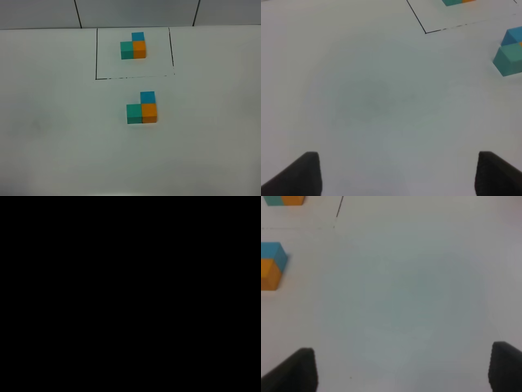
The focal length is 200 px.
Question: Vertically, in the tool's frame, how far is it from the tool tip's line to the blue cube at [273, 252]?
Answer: 0.3 in up

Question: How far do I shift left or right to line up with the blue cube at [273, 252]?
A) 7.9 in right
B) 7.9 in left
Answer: B

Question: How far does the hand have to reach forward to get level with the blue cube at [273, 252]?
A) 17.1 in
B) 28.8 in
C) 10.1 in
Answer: C

